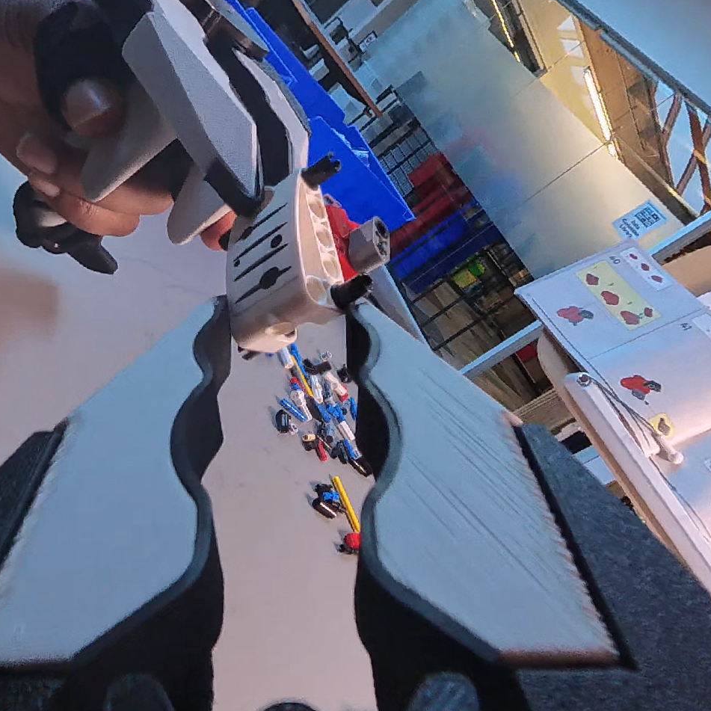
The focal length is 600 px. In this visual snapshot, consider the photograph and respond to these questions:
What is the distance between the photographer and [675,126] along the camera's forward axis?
459.1 cm

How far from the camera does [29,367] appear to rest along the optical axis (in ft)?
0.761

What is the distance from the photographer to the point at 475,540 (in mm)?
78

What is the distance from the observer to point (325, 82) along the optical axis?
3591 mm

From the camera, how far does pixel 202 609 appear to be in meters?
0.069

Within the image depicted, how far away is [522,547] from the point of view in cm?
7.7

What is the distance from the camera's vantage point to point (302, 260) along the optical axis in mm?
128

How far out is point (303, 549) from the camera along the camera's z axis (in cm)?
32.7
